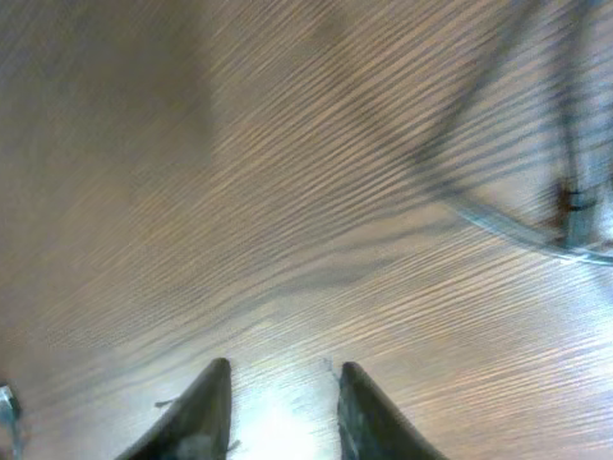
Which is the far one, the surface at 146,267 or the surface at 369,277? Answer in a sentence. The surface at 146,267 is further away.
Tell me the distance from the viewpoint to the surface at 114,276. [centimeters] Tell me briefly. Estimated at 22.1 centimeters.
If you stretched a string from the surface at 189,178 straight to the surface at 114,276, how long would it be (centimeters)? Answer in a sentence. My estimate is 8.0 centimeters.
